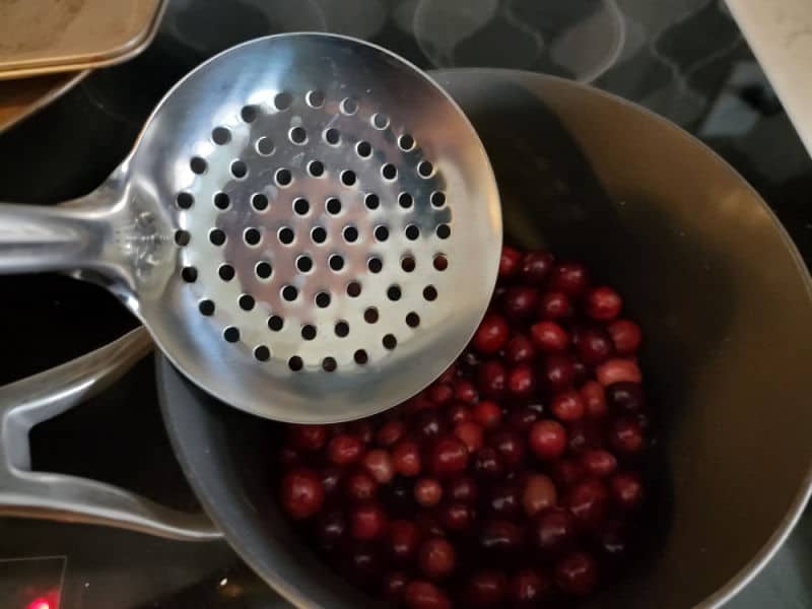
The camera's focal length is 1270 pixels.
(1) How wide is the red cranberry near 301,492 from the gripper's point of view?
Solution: My estimate is 1.7 centimeters.
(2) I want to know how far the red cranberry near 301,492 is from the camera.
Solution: Close to 41.5 centimeters.
